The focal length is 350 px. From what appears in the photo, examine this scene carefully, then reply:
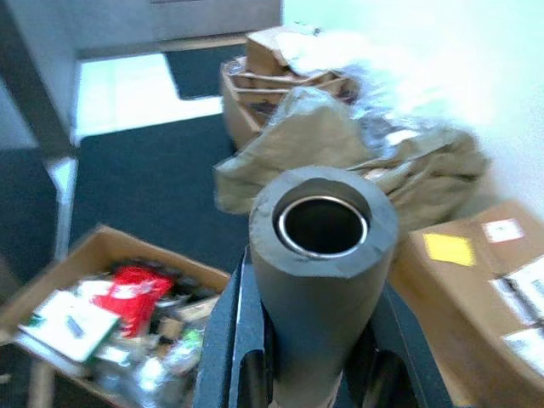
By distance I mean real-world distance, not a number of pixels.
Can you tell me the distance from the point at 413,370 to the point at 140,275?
0.877m

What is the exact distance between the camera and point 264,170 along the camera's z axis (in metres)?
0.784

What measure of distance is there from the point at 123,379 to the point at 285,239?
2.598 feet

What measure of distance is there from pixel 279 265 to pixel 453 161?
2.719ft

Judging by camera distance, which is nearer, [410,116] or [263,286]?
[263,286]

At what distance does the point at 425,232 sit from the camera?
740 mm

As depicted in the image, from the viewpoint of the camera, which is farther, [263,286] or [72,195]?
[72,195]

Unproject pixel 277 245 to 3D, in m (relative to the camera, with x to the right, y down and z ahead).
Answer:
(0.001, 0.008, 0.060)

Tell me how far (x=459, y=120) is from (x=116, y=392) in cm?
98.5

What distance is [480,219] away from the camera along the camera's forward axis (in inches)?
30.97

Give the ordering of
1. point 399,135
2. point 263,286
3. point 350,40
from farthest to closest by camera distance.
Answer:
1. point 350,40
2. point 399,135
3. point 263,286

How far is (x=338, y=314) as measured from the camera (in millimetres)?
63

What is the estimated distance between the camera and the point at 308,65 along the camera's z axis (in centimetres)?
105.5

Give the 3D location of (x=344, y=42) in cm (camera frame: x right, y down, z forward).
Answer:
(23.5, -53.0, 113.4)

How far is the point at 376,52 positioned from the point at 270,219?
1.127 metres

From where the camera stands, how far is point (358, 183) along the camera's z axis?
2.79 inches

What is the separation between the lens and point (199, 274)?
82.9 centimetres

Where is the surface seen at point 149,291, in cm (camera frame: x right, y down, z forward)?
(-29.5, 21.0, 80.8)

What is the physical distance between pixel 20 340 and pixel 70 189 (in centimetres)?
72.2

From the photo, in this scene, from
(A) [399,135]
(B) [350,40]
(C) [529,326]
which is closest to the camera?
(C) [529,326]

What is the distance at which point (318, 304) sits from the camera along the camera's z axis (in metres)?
0.061

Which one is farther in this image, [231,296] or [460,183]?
[460,183]

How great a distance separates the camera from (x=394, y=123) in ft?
2.813
